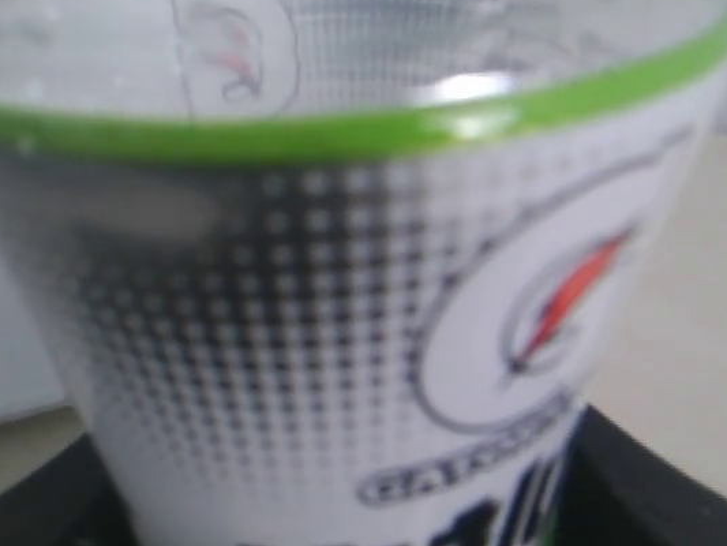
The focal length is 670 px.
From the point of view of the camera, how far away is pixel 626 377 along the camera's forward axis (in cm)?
24.4

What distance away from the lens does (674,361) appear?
248 mm

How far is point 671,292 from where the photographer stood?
0.278 metres

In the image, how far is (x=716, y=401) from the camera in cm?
23.3

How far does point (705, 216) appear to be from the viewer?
12.57 inches

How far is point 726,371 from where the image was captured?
9.59 inches

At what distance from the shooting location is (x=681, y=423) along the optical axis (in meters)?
0.227
